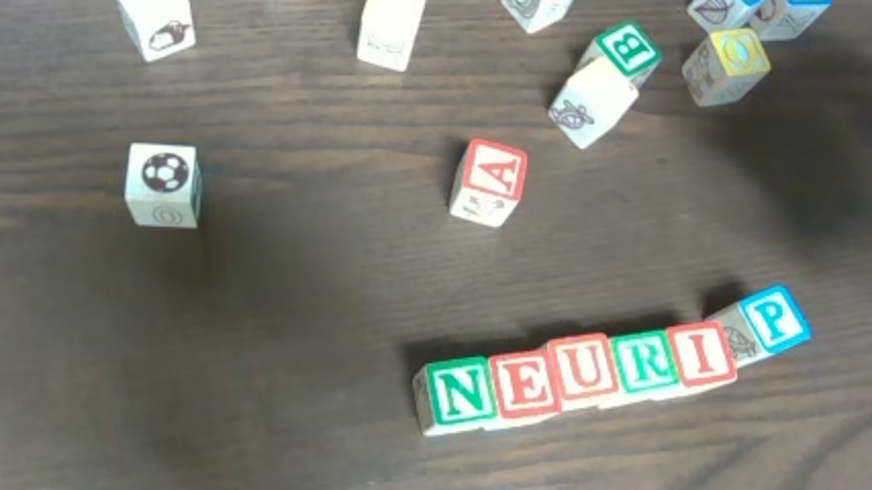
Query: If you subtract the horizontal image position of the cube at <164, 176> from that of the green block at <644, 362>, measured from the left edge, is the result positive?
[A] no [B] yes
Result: B
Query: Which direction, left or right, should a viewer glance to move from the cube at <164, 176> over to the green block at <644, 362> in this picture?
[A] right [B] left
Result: A
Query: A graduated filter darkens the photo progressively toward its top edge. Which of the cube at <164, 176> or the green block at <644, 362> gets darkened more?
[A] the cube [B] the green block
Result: A
